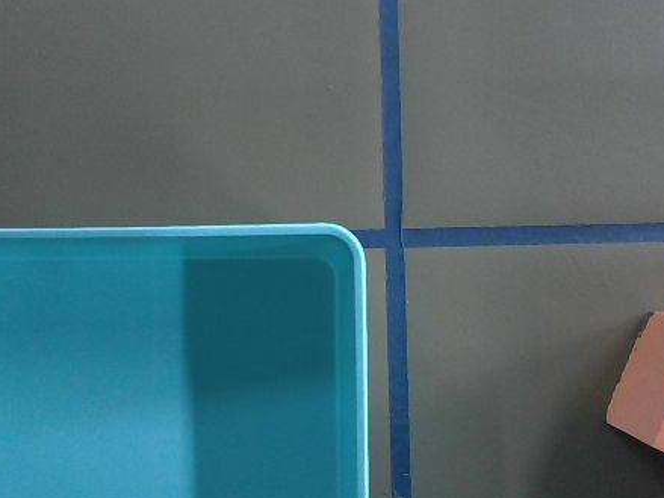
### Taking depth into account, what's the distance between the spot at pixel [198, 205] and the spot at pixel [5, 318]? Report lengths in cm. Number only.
11.6

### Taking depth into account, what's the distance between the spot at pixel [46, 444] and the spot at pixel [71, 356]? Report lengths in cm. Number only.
4.7

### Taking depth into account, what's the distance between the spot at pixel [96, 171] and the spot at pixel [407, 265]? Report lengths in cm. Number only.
17.0

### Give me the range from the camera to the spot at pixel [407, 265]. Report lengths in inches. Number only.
14.4

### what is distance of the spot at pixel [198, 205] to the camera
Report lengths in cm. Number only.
36.6

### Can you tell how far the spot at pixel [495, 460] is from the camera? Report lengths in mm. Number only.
362

